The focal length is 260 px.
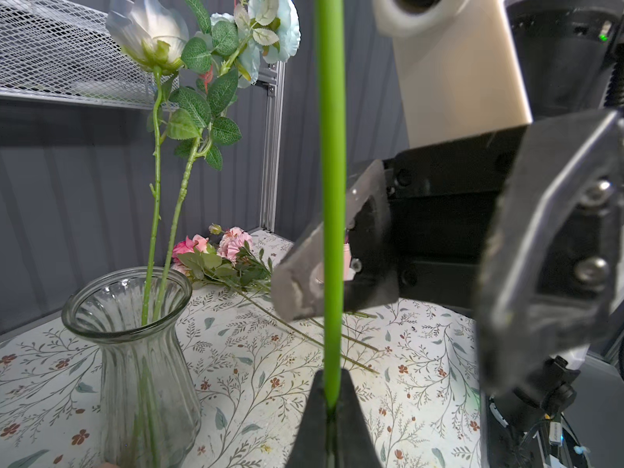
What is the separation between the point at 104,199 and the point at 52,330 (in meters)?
0.228

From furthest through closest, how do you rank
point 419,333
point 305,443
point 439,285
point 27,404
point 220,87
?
point 419,333 → point 27,404 → point 220,87 → point 439,285 → point 305,443

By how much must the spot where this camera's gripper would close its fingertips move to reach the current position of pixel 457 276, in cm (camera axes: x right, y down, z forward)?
(5.2, -3.4, 0.7)

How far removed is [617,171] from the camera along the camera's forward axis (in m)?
0.057

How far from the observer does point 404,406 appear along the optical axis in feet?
1.377

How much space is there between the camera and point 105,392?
10.66 inches

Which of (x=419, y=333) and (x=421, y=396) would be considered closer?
(x=421, y=396)

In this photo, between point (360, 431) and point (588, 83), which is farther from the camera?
point (588, 83)

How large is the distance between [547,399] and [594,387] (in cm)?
29.9

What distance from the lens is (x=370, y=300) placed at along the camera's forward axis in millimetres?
117

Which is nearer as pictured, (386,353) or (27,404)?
(27,404)

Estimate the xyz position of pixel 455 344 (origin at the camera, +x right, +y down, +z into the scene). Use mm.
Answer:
(317, 228, 555)

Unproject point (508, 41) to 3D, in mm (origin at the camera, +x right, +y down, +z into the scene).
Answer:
(70, -64, 87)

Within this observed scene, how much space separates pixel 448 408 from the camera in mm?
425

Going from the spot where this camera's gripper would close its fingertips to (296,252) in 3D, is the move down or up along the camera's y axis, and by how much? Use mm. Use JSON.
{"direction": "up", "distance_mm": 45}

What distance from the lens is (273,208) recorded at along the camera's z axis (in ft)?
3.057

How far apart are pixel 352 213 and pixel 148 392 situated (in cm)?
28.7

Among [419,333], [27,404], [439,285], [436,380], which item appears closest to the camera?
[439,285]

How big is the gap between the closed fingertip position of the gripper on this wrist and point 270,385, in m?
0.388

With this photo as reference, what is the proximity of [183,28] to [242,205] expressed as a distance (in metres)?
0.573

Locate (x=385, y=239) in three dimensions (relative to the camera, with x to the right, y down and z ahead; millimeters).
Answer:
(34, 2, 116)

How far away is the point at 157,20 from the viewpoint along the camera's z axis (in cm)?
28.4

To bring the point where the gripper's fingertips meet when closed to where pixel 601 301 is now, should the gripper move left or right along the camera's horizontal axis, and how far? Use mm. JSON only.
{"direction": "right", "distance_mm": 69}

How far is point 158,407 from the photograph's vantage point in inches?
11.06

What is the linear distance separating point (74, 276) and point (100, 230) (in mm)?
93

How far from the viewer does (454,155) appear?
8.9 centimetres

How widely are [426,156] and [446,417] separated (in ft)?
1.558
